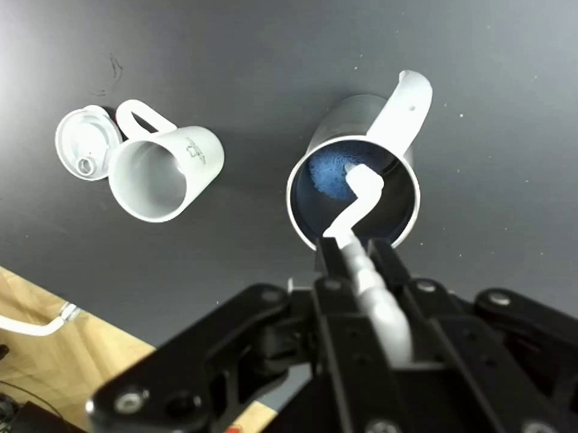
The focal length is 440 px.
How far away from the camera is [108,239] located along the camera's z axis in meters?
0.61

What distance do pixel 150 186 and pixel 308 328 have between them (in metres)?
0.40

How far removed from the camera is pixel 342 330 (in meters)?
0.10

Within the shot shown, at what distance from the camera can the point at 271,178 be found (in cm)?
53.4

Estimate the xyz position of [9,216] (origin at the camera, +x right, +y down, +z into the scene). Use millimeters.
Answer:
(-403, 0, 626)

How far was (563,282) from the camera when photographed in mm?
516

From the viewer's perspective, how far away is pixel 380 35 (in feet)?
1.50

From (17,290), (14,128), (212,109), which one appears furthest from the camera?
(17,290)

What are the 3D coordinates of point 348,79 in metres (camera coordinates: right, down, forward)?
(0.064, -0.148, 0.479)

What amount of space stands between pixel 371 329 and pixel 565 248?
49.5 cm

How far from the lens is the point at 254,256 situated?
0.58 metres

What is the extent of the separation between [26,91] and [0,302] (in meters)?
1.48

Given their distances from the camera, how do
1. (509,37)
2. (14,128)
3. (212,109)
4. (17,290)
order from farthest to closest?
1. (17,290)
2. (14,128)
3. (212,109)
4. (509,37)

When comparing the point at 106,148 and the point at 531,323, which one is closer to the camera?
the point at 531,323

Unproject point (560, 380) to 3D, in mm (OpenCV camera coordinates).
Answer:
(64, 39, 106)

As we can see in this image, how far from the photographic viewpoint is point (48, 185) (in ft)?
1.95

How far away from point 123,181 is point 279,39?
22.3 centimetres

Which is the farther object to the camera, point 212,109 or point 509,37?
point 212,109

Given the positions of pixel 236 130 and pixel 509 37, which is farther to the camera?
pixel 236 130

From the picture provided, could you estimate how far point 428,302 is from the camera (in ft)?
0.40

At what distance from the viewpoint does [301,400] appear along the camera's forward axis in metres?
0.09

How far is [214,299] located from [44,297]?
1341 millimetres

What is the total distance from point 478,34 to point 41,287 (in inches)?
26.27
